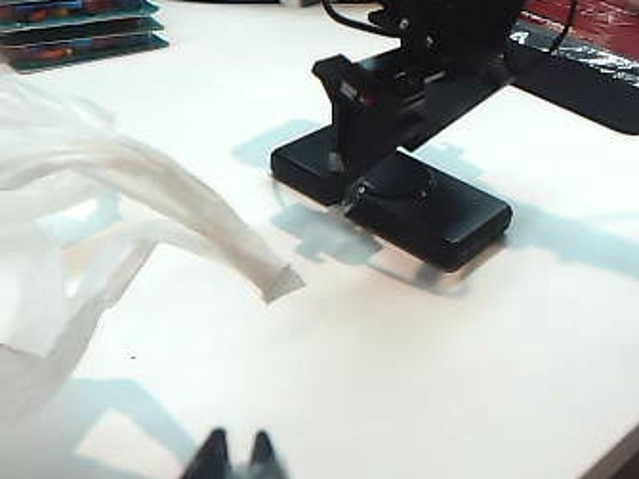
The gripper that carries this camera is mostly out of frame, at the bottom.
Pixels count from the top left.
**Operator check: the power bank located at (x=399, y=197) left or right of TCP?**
right

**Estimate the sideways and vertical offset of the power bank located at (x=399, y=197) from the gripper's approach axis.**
0.051 meters to the right, 0.206 meters down

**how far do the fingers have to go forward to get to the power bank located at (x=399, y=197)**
around 0.353 meters

